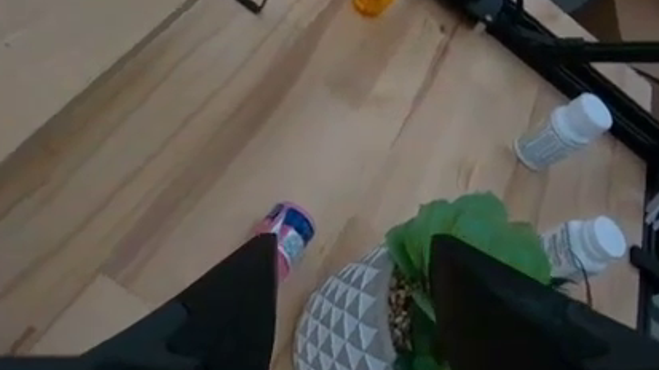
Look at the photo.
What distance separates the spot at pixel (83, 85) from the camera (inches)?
about 9.2 inches
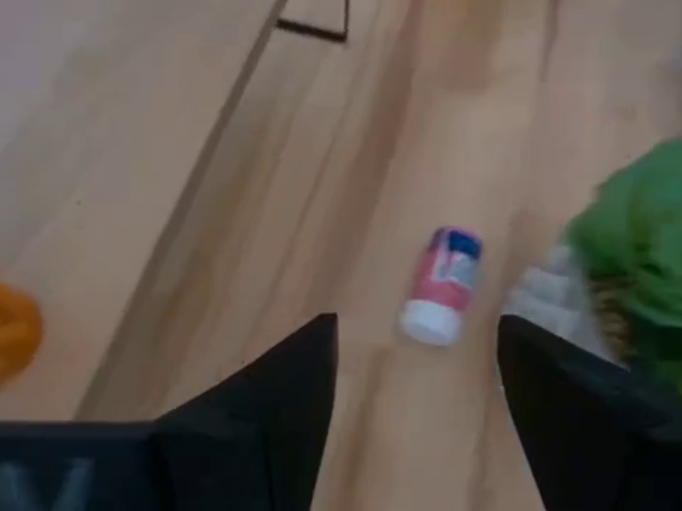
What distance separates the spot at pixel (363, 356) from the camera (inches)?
about 12.6 inches
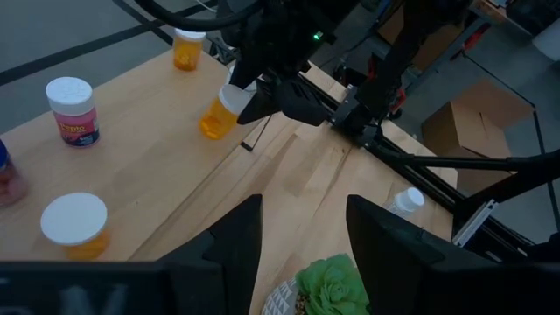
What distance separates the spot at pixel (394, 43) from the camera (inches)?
about 21.1 inches
